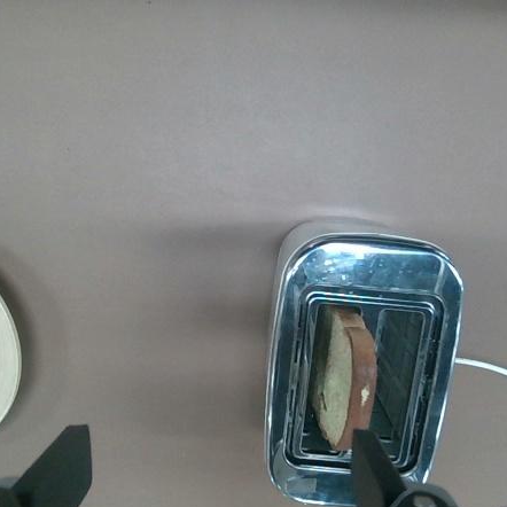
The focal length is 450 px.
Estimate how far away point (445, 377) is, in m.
0.378
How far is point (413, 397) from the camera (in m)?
0.384
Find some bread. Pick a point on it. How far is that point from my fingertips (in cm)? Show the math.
Where the fingertips would meet: at (226, 438), depth ≈ 16.4 cm
Bread: at (342, 387), depth ≈ 33.9 cm
Forward = object depth − fingertip depth = 33.9 − 16.4 = 17.5 cm
Right of the fingertips ≈ 7.7 cm
Down from the fingertips ≈ 2.4 cm
Total distance = √(forward² + right² + down²) = √(17.5² + 7.7² + 2.4²) = 19.3 cm
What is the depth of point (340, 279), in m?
0.360
